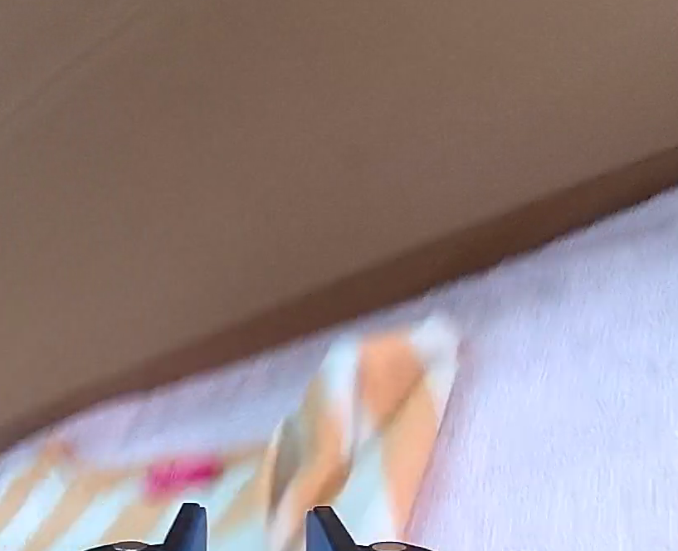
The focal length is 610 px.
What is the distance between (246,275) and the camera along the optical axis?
0.328m

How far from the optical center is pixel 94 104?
265 mm

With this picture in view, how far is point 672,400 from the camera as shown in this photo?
0.192m

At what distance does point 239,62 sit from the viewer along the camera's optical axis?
25.3 cm

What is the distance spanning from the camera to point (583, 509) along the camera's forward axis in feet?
0.591

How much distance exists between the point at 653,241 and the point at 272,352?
0.213m

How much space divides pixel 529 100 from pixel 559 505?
0.167 m

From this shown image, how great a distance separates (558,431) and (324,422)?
0.092 meters

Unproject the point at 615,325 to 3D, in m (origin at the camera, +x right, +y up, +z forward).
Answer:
(0.112, -0.017, 0.232)

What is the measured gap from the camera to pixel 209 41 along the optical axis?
0.810 feet

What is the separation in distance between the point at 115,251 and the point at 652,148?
279 mm

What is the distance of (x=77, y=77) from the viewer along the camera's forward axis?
257 millimetres

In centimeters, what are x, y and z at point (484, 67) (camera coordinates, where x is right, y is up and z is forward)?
(6.3, 8.9, 24.9)

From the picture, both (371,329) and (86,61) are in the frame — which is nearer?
(86,61)

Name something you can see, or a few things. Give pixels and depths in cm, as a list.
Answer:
- cardboard wall [168, 119]: 27.1 cm
- pink label [180, 472]: 29.9 cm

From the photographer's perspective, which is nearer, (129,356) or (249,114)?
(249,114)

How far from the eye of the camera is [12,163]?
0.285m

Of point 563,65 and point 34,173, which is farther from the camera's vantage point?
point 34,173
